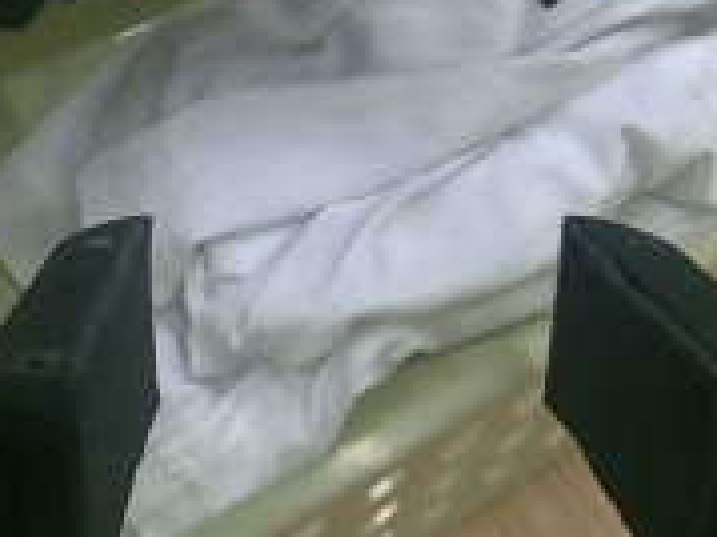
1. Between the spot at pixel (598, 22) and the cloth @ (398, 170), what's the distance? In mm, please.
68 millimeters
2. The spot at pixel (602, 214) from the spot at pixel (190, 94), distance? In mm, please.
108 millimeters
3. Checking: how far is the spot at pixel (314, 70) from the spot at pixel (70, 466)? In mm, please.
171 millimeters
